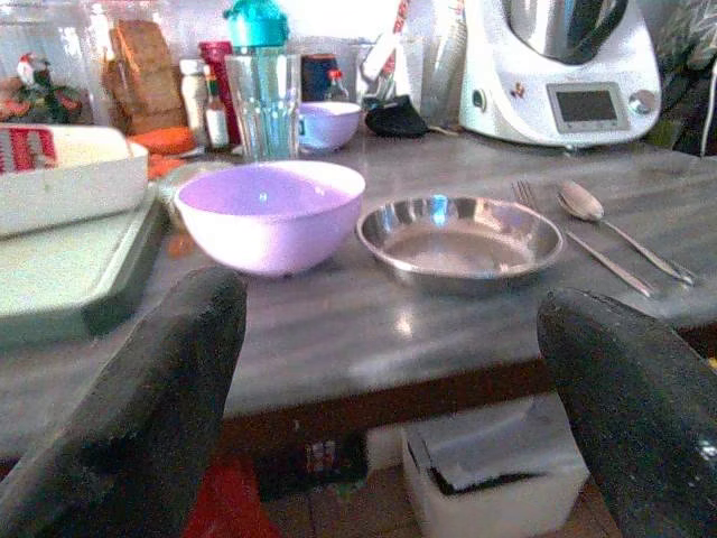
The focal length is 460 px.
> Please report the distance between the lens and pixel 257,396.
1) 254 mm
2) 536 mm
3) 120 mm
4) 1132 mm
1
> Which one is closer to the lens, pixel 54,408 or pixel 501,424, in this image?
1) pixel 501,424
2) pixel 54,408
2
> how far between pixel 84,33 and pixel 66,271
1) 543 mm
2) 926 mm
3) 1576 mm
1
